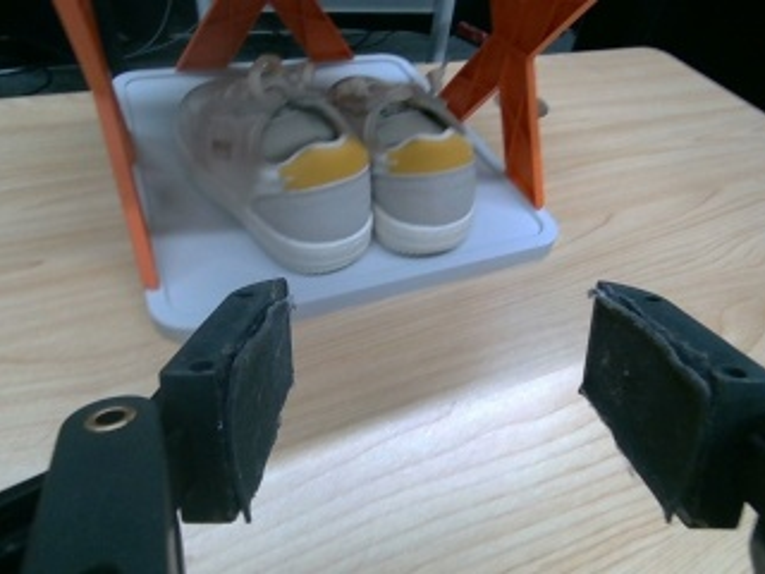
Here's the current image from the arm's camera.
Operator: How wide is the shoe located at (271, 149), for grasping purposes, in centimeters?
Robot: It's about 8.1 cm across.
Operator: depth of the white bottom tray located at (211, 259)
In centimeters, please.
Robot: Roughly 27.8 cm.
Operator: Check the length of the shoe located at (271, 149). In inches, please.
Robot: Probably 5.1 in.
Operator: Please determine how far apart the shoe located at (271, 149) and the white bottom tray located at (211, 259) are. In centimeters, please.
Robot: Roughly 7.0 cm in a straight line.
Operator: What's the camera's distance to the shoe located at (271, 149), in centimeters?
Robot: It's 24.9 cm away.
